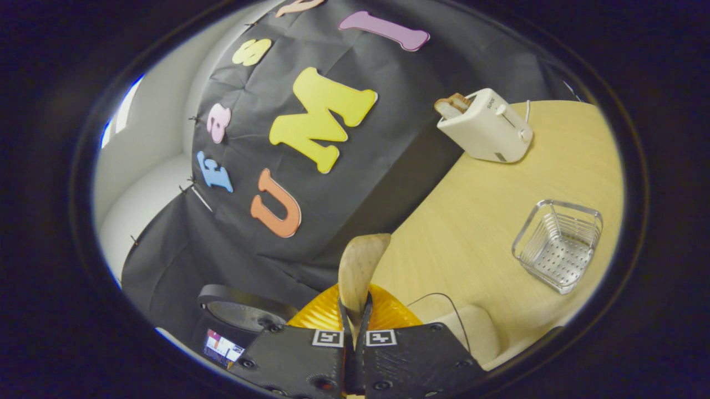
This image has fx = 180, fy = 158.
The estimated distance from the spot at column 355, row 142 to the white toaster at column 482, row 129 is 16 inches.
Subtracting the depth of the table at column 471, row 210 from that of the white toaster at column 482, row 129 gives -4 inches.
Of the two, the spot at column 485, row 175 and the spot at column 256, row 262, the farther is the spot at column 256, row 262.
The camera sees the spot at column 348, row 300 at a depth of 4 inches.
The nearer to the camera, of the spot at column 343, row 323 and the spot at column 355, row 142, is the spot at column 343, row 323.
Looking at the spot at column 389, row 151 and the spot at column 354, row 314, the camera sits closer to the spot at column 354, row 314.
